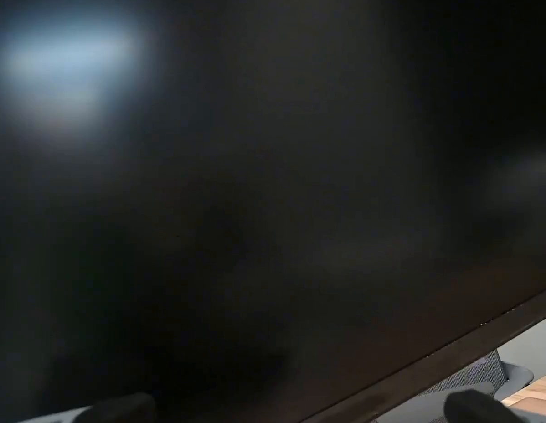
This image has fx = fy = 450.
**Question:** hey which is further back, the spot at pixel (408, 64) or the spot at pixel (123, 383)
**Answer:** The spot at pixel (408, 64)

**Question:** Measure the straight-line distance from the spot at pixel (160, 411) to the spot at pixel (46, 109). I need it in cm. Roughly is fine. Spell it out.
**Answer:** Twelve centimetres

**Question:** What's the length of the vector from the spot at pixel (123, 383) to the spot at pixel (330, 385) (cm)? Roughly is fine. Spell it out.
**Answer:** Eight centimetres

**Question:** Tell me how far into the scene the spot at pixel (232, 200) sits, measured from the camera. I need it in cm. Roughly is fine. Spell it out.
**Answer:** Eighteen centimetres

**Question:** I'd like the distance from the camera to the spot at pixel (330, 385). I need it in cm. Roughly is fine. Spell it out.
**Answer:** Seventeen centimetres

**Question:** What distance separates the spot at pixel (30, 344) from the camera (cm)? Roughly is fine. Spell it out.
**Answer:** Fourteen centimetres

